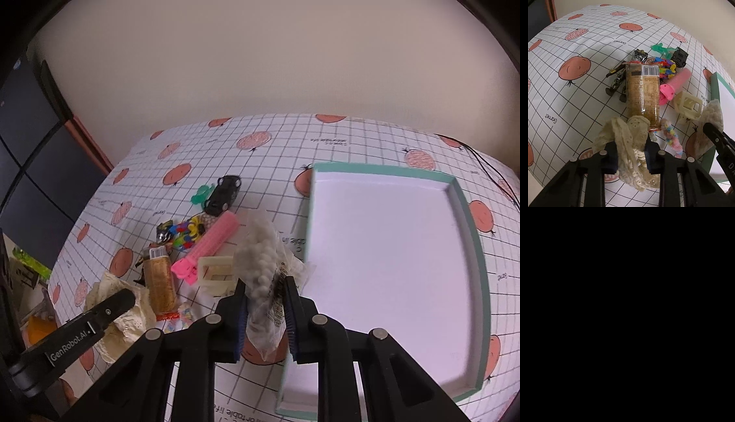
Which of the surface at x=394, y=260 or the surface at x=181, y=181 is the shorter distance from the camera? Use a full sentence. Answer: In the depth comparison of the surface at x=394, y=260 and the surface at x=181, y=181, the closer one is the surface at x=394, y=260.
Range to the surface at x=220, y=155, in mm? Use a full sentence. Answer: From the lens, the surface at x=220, y=155 is about 393 mm away.
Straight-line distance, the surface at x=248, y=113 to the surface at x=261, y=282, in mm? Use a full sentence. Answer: The distance from the surface at x=248, y=113 to the surface at x=261, y=282 is 530 mm.
